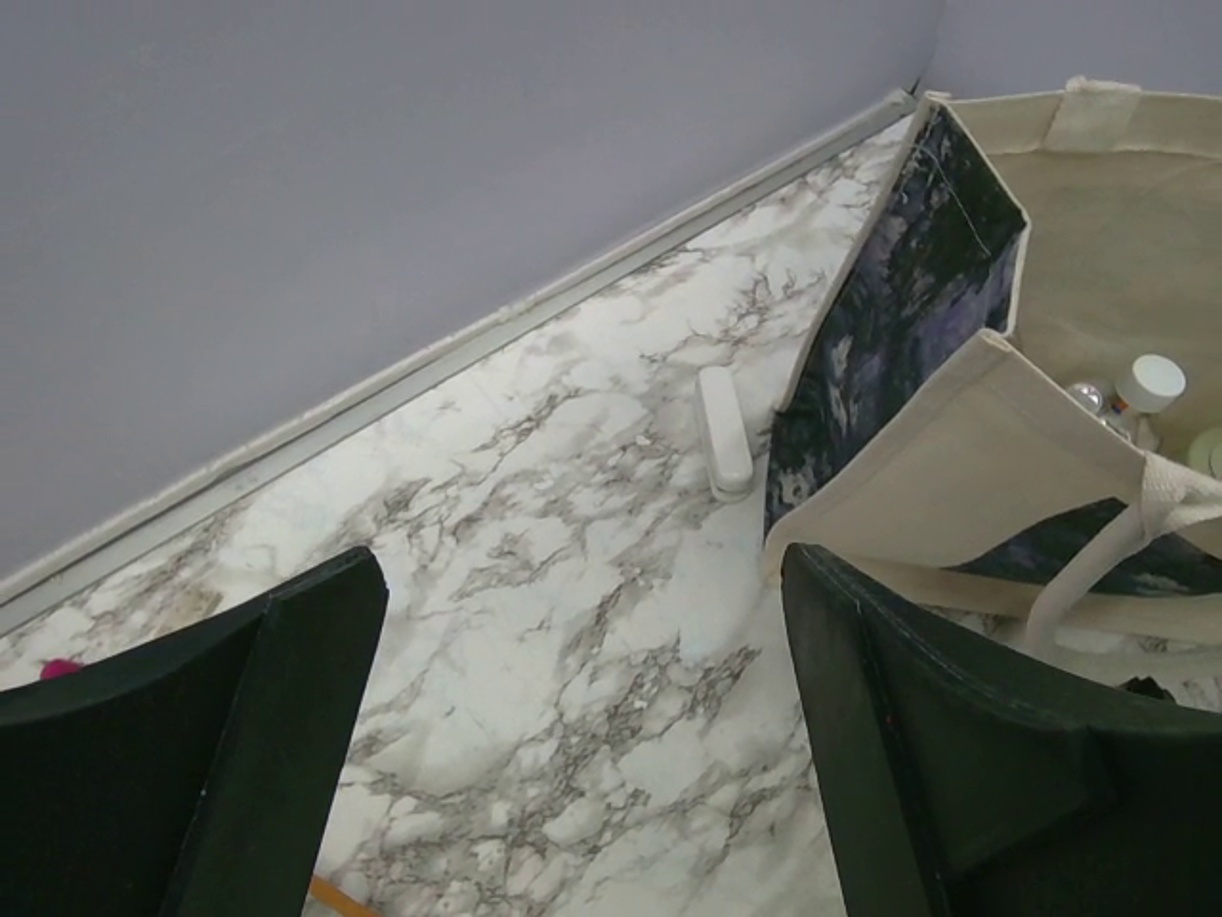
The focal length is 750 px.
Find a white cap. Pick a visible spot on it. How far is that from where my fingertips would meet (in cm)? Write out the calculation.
Where the fingertips would meet: pixel (581, 562), depth: about 14.9 cm
White cap: pixel (1152, 383), depth: about 43.3 cm
Ahead = object depth - fingertip depth = 43.3 - 14.9 = 28.4 cm
Right of the fingertips: about 32.0 cm
Down from the fingertips: about -6.9 cm
Straight-line distance = sqrt(ahead^2 + right^2 + down^2) = sqrt(28.4^2 + 32.0^2 + (-6.9)^2) = 43.3 cm
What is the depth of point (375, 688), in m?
0.51
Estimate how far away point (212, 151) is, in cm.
41.6
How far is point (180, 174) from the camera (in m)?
0.41
